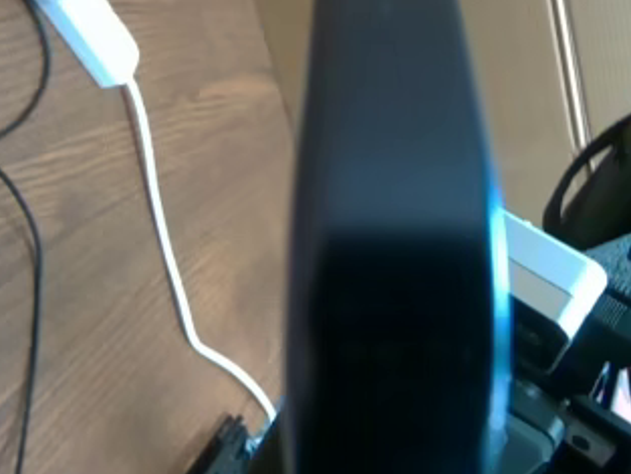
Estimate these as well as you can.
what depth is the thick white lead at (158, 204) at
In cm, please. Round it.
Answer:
72 centimetres from the camera.
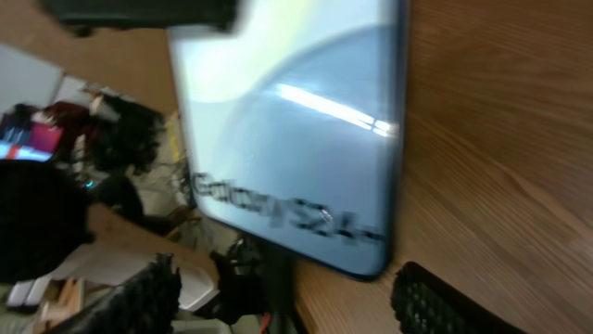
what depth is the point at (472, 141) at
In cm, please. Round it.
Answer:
38 centimetres from the camera.
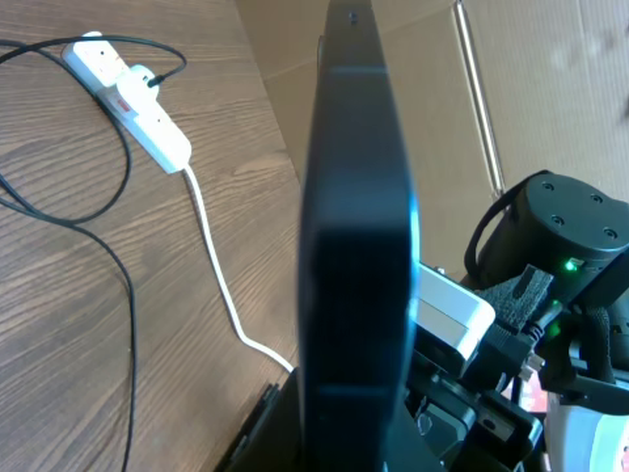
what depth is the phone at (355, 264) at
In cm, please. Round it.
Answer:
5 centimetres from the camera.
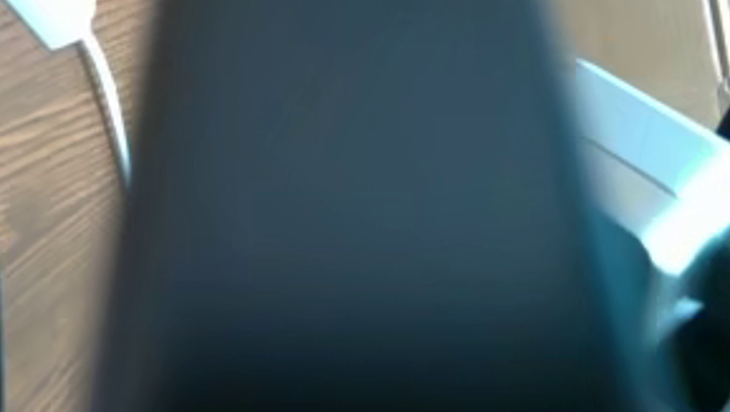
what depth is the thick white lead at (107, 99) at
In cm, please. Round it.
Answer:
65 centimetres from the camera.
